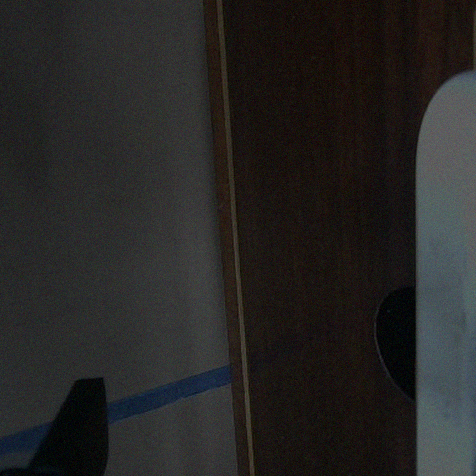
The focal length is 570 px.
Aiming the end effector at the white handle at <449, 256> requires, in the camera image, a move up.
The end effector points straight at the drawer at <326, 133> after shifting 20 mm to the right and 70 mm up.
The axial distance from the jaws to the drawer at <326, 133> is 47 mm.
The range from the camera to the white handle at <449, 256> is 116 mm.
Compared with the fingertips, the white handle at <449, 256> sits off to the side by 32 mm to the right.
